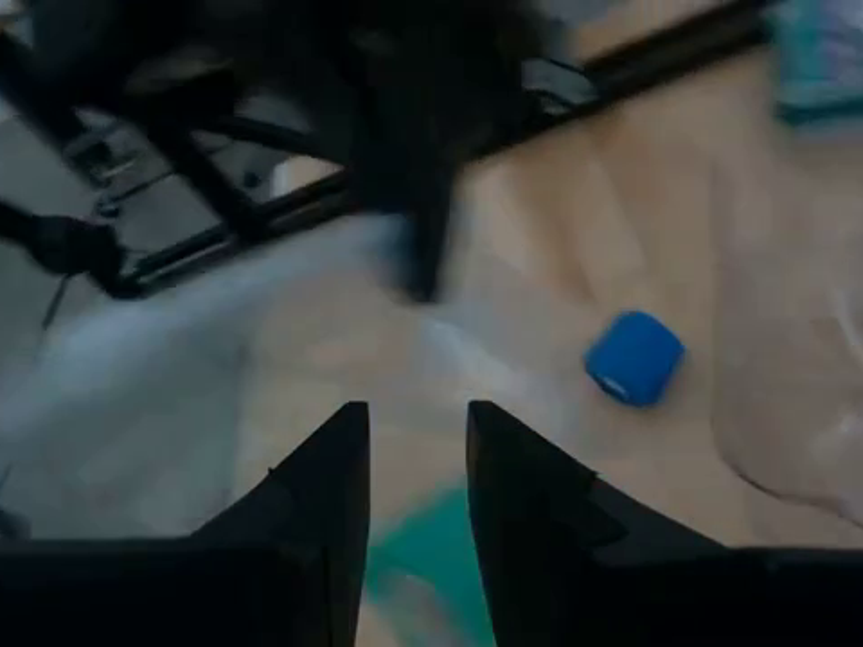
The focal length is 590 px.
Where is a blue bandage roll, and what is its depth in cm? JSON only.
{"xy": [633, 356], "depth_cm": 41.4}
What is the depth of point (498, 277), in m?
0.575
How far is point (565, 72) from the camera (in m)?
0.642
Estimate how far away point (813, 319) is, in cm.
41.1
